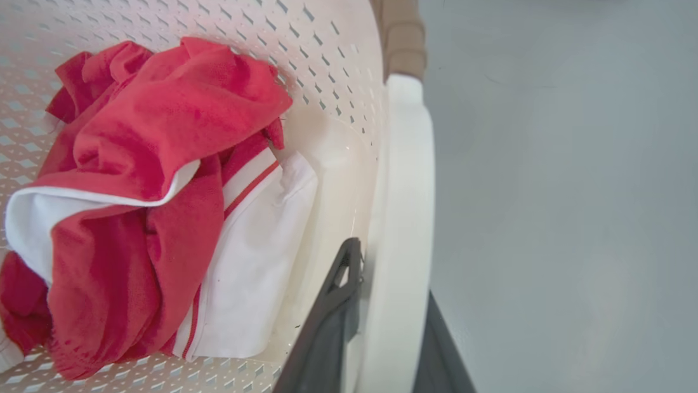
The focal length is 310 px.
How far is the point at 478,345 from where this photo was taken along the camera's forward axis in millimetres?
222

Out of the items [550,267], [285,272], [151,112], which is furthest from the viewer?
[550,267]

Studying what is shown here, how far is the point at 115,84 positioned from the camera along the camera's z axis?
0.188 metres

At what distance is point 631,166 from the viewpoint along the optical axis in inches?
8.29

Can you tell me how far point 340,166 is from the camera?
0.186 m

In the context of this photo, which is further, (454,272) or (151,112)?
(454,272)

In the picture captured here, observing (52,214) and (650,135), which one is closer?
(52,214)

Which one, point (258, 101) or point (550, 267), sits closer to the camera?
point (258, 101)

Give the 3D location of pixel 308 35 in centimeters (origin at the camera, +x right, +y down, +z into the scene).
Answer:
(-1.8, -7.0, 13.6)

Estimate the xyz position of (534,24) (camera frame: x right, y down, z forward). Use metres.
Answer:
(0.144, -0.133, 0.227)

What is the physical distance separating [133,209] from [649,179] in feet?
1.059

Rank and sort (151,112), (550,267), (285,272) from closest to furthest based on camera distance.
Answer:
(151,112), (285,272), (550,267)

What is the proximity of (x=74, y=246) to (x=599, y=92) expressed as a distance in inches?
13.13

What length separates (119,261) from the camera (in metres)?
0.155

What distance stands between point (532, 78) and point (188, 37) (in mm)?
232

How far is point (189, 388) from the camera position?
17.1cm

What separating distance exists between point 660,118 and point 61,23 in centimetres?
39.4

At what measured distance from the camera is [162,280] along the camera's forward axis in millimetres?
157

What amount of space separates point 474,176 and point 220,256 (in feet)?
0.588

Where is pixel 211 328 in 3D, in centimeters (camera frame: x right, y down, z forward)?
(-7.6, 7.3, 17.7)

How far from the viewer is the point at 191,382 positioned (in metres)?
0.173

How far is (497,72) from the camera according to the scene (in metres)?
0.231

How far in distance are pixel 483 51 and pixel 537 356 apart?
232mm
